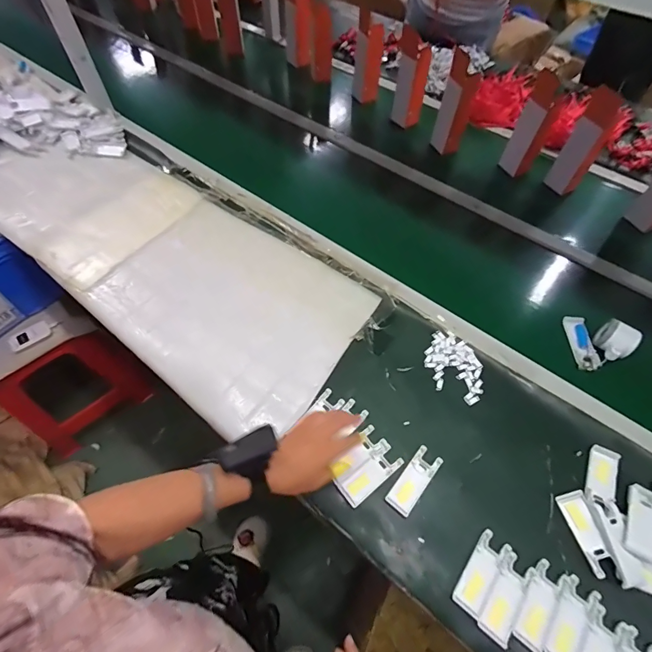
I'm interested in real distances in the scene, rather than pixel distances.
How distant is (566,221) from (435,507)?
843 millimetres

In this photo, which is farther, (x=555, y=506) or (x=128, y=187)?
(x=128, y=187)

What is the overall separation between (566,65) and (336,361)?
7.550ft

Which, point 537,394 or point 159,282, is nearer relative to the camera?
point 537,394

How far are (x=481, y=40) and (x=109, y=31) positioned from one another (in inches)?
53.85

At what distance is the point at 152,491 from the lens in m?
0.408

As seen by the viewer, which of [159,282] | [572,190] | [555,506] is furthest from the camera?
[572,190]

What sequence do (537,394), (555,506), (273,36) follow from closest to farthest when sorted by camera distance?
(555,506)
(537,394)
(273,36)

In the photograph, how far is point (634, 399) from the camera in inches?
36.14

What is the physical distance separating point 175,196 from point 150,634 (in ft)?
2.783

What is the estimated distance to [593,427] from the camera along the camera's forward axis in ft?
2.092

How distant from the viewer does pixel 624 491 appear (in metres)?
0.578

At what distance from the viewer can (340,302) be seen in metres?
0.762

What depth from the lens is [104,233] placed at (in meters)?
0.829

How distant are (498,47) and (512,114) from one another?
33.89 inches

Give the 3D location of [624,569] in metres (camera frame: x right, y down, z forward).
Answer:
(0.406, 0.331, 0.521)

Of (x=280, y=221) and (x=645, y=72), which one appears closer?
(x=280, y=221)

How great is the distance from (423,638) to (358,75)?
1593mm

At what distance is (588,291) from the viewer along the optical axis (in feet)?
3.718

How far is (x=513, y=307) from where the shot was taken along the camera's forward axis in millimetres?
1285

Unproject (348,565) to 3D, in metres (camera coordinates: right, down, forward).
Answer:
(0.065, 0.712, 1.139)

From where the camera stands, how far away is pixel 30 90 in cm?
110.2

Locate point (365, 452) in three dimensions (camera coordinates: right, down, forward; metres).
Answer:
(0.063, 0.201, 0.607)
